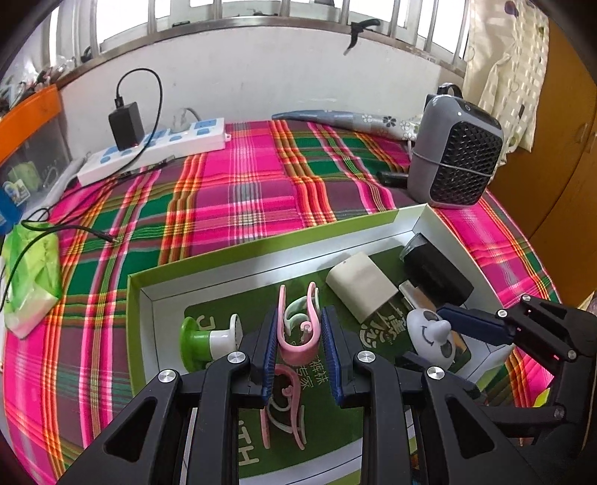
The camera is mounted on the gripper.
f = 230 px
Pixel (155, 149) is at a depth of 247 mm.
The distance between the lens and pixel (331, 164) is 272 mm.
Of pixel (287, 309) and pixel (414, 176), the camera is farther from pixel (414, 176).
